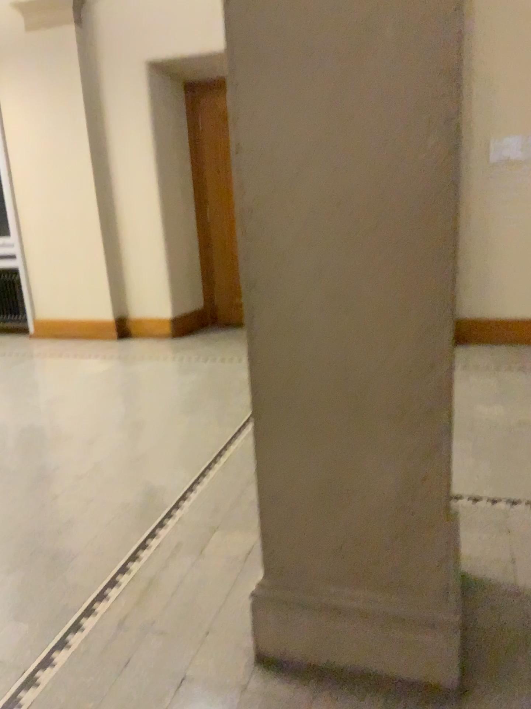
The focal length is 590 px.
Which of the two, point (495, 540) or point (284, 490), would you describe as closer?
point (284, 490)

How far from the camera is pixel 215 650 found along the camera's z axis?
74.9 inches

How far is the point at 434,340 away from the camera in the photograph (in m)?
1.44

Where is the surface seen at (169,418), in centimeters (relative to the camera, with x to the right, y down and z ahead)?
(-65, 49, 403)

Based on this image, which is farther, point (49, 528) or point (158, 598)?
point (49, 528)

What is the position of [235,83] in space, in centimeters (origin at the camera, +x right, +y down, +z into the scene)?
(-7, -64, 143)

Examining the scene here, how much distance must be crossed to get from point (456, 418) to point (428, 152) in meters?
2.65

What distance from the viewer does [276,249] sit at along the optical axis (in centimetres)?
151

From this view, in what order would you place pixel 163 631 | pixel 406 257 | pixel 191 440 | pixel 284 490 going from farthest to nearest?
pixel 191 440, pixel 163 631, pixel 284 490, pixel 406 257

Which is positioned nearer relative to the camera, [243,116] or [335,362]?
[243,116]

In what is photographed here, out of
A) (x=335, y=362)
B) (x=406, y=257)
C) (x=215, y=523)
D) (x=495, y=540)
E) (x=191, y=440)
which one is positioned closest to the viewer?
(x=406, y=257)

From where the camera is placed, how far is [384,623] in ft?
5.43

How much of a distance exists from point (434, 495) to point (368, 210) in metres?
0.76

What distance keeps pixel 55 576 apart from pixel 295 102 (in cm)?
199

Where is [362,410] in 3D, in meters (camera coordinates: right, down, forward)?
(0.26, 0.17, 1.55)

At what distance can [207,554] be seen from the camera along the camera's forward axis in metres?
2.44

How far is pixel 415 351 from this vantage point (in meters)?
1.47

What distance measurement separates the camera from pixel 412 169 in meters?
1.37

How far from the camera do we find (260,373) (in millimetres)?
1611

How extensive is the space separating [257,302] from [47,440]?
2675 millimetres

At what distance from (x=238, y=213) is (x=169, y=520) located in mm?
1694

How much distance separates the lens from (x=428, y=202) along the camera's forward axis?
1.38 metres

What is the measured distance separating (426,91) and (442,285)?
44 centimetres
